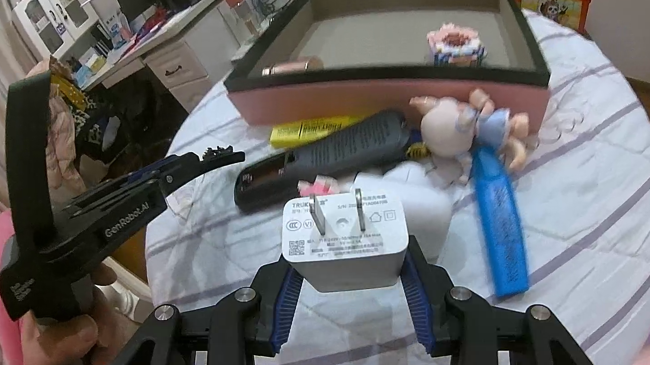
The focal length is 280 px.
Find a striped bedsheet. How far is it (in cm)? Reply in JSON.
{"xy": [582, 189], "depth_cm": 15.0}
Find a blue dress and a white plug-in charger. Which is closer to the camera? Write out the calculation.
Blue dress: pixel (474, 130), depth ≈ 17.1 cm
White plug-in charger: pixel (345, 240), depth ≈ 8.5 cm
Depths: 8.5 < 17.1
Closer to the camera: white plug-in charger
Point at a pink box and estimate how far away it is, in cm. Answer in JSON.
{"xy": [388, 100], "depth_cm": 20.7}
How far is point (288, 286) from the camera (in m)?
0.085
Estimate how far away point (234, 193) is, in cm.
21.9
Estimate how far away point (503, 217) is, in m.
0.151
